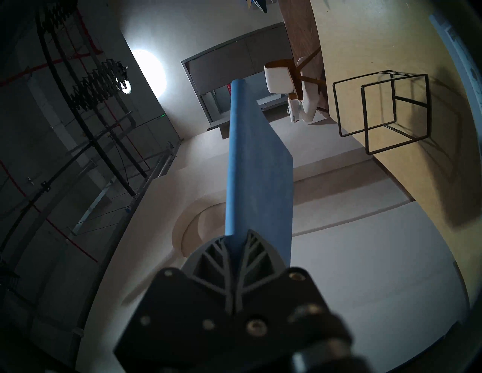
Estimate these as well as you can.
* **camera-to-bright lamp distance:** 343 centimeters
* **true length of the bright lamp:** 95 centimeters
